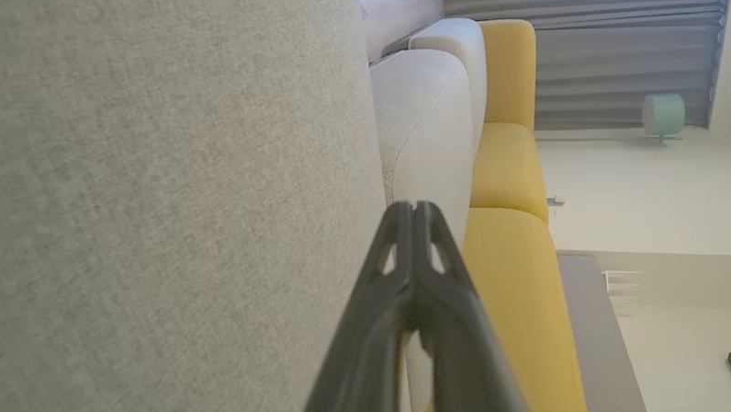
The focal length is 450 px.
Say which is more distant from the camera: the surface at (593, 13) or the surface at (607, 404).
surface at (593, 13)
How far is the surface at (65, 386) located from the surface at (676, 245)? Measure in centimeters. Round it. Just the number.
228
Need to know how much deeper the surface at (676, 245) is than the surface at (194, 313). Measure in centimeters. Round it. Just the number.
171
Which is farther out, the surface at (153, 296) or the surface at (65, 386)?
surface at (153, 296)
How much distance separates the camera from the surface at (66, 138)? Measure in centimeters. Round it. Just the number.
12
